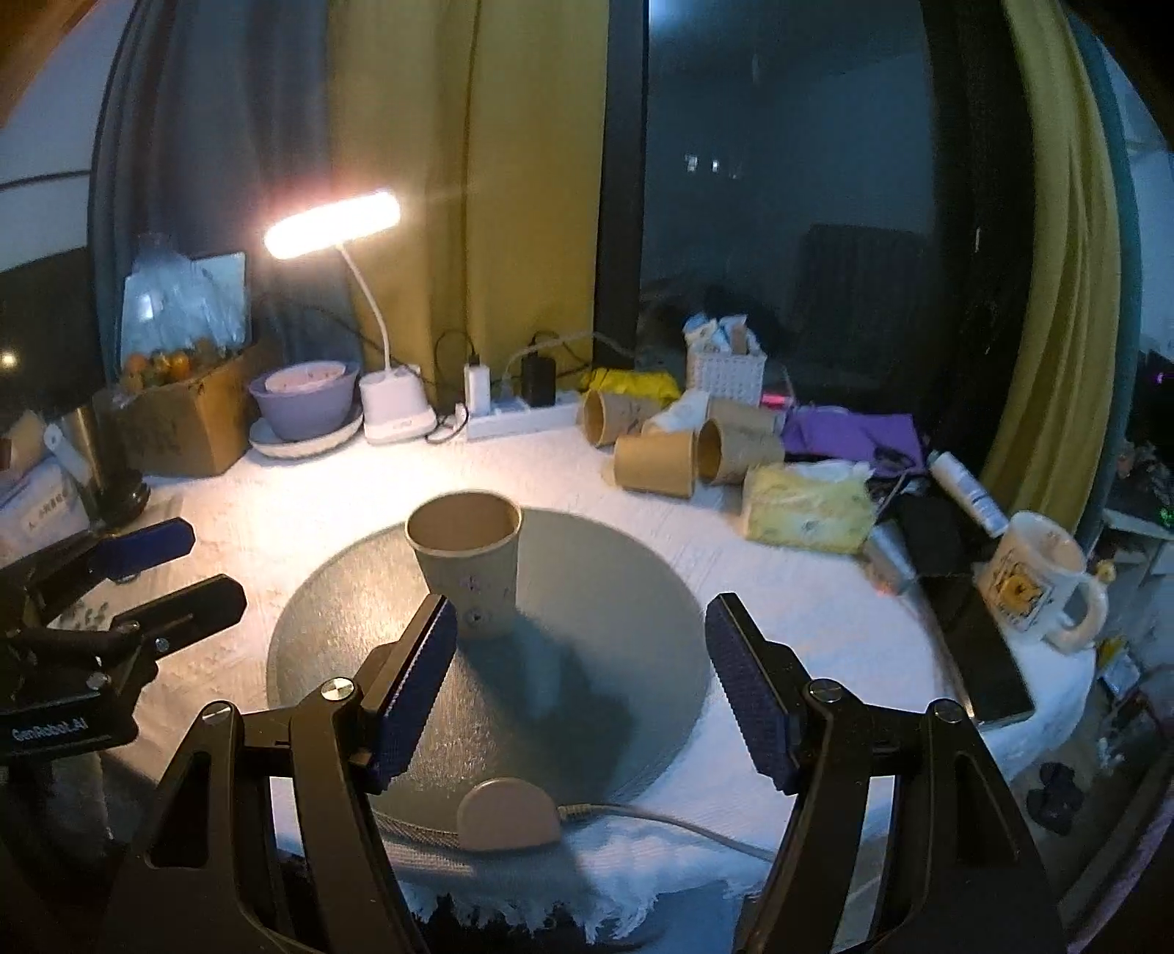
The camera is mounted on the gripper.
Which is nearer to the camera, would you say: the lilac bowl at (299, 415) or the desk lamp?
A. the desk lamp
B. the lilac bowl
B. the lilac bowl
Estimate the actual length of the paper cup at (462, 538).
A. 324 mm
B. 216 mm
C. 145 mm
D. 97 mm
D. 97 mm
